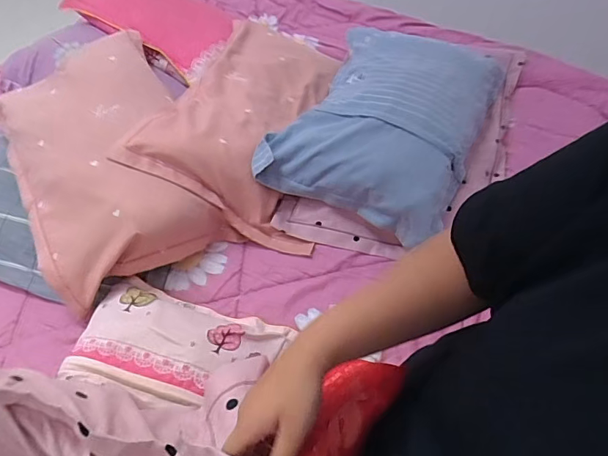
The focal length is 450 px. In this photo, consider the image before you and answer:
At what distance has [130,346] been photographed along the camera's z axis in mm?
797

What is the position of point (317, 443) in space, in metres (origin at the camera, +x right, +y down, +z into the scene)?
(0.013, 0.195, 0.410)

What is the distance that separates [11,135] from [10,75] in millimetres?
333

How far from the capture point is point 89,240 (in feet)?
2.839

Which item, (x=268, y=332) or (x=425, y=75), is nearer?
(x=268, y=332)

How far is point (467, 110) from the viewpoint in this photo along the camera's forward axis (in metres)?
0.980

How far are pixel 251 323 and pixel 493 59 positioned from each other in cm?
90.0

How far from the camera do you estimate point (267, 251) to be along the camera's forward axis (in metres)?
0.985

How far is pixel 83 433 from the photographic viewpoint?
37.4 centimetres

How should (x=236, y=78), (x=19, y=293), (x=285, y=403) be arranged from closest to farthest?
(x=285, y=403)
(x=19, y=293)
(x=236, y=78)

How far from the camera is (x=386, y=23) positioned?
1.354m

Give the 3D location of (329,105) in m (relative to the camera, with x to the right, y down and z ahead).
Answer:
(0.057, -0.275, 1.018)

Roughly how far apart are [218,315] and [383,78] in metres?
0.621

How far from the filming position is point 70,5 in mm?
1352

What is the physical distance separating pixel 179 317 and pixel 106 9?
3.117 feet

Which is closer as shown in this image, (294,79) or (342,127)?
(342,127)

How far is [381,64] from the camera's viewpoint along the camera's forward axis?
105.1cm

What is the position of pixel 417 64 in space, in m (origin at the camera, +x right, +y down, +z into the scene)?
(0.257, -0.369, 1.029)

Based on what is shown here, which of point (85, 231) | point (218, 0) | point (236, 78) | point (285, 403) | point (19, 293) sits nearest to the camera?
point (285, 403)

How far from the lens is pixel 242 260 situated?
0.982 m

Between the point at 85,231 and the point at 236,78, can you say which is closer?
the point at 85,231

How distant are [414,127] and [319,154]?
0.657 ft

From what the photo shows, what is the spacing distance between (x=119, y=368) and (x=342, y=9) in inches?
47.84
